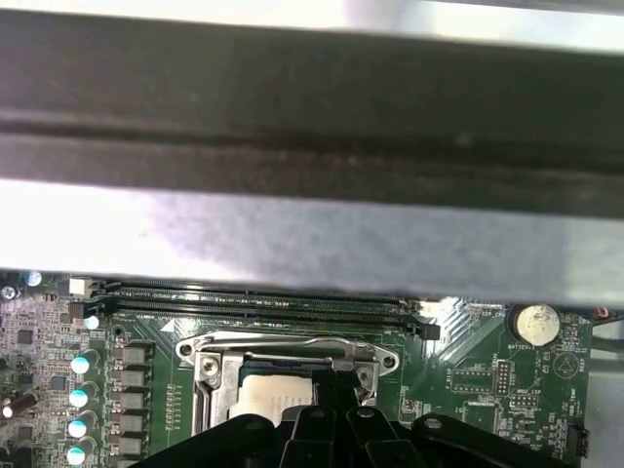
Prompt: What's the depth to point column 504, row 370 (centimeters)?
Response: 18.3 cm.

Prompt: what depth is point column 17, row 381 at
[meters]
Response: 0.180 m.

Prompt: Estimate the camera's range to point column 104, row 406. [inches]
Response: 7.1 in.

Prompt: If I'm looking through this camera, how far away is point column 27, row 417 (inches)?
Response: 7.1 in.

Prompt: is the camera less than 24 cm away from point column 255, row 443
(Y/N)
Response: Y.

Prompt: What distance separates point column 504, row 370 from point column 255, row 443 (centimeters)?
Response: 13.7 cm.

